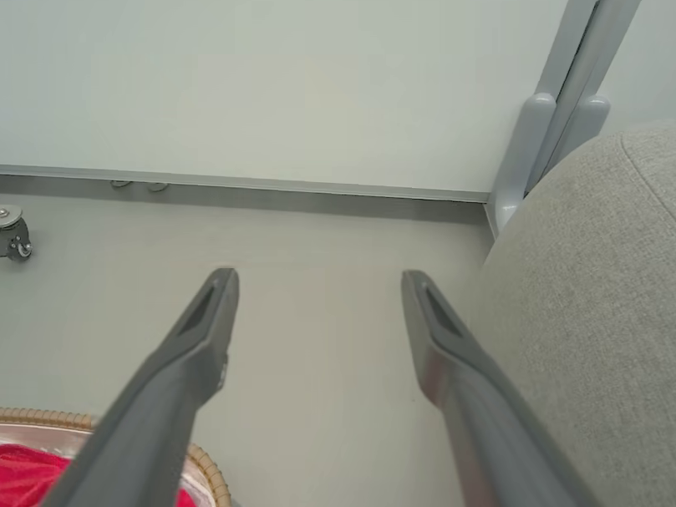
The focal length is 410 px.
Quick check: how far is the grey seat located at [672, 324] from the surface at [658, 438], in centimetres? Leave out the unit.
5.2
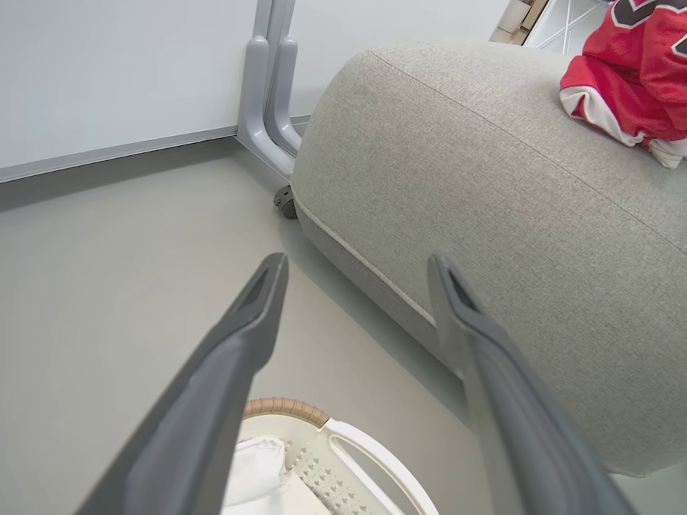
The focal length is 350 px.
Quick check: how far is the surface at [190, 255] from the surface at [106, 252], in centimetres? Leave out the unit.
10.5
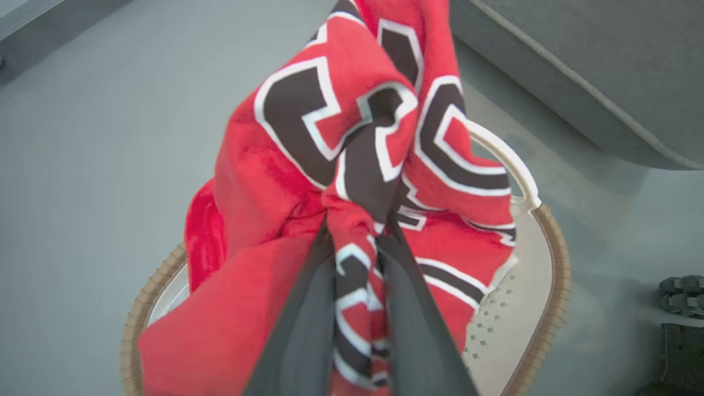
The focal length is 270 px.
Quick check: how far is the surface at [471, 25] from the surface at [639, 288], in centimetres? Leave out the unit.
45.1
